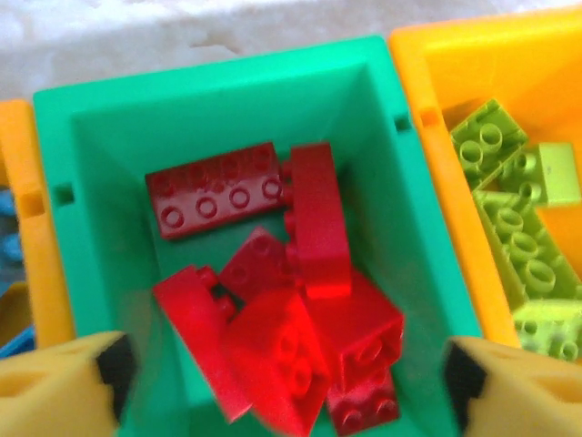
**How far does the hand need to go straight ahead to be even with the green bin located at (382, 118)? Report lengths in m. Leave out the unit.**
0.061

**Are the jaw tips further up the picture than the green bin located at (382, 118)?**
no

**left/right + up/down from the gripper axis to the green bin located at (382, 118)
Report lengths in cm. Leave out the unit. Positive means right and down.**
(+3.3, -4.9)

